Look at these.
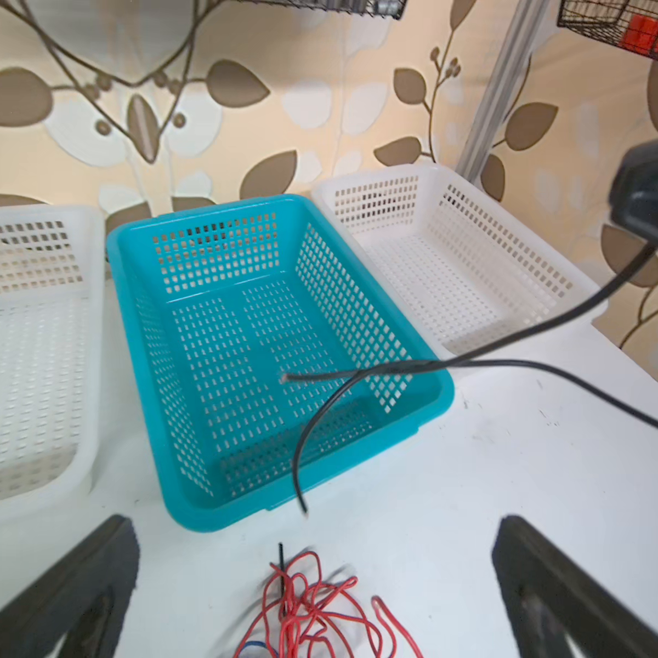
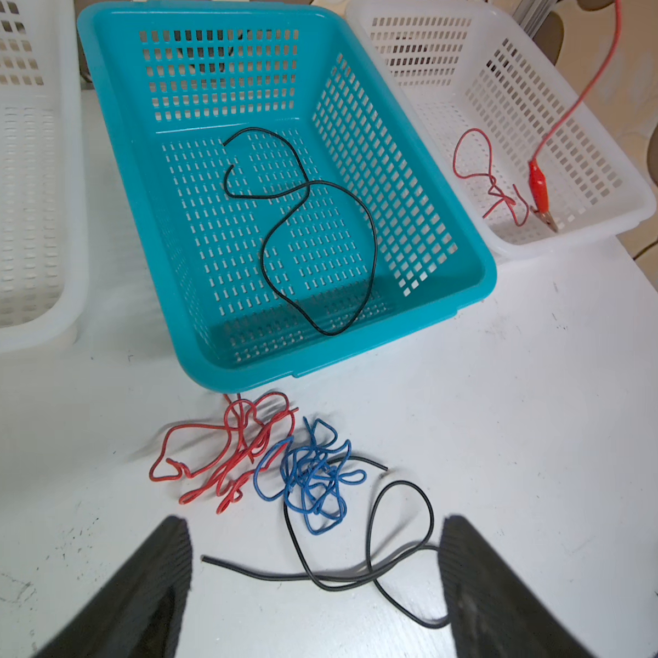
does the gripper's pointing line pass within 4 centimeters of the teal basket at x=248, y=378 nope
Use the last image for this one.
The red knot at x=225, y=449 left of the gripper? yep
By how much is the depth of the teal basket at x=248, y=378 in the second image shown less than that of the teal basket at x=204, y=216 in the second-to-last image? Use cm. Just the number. 24.6
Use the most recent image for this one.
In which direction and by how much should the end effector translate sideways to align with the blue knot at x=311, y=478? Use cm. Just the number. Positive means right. -0.4
